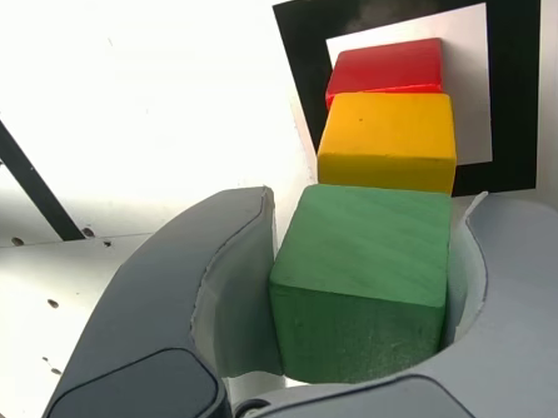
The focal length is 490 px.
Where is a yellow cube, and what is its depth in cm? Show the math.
Location: (384, 142)
Edges: (323, 134), (454, 144)
Span in the image = sqrt((454 - 323)**2 + (144 - 134)**2) = 131 px
Physical span ~ 4.0 cm
Depth = focal length * physical span / span in the image = 490 * 4.0 / 131 = 15.0 cm
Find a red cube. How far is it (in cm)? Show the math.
Location: (402, 66)
Edges: (330, 79), (441, 64)
Span in the image = sqrt((441 - 330)**2 + (79 - 64)**2) = 112 px
Physical span ~ 4.0 cm
Depth = focal length * physical span / span in the image = 490 * 4.0 / 112 = 17.5 cm
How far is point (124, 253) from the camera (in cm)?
32.5
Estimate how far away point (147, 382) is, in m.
0.07
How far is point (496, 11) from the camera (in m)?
0.18
